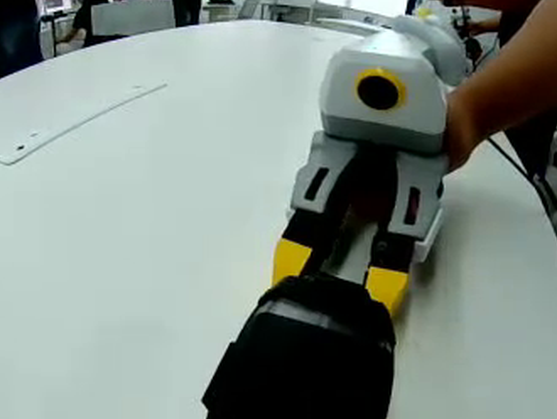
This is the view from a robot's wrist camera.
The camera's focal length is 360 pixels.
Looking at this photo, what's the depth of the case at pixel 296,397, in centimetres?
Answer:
approximately 7.1 centimetres
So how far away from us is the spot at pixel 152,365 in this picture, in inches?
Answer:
approximately 6.1 inches
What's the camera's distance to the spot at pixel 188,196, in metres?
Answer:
approximately 0.275 metres
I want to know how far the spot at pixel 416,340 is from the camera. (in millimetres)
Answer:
approximately 182 millimetres
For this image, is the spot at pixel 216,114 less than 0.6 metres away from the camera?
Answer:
yes
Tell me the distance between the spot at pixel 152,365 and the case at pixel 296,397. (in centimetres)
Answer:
approximately 11.1 centimetres
